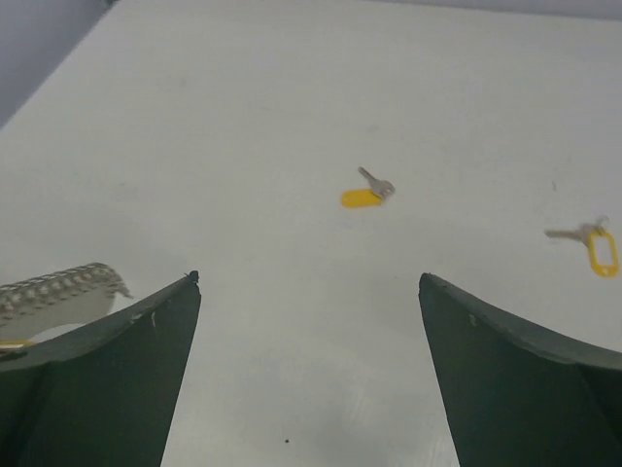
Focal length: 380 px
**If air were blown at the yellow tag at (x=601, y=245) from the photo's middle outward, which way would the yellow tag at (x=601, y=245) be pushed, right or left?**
Right

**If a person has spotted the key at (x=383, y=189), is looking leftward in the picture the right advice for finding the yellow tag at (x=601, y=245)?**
No

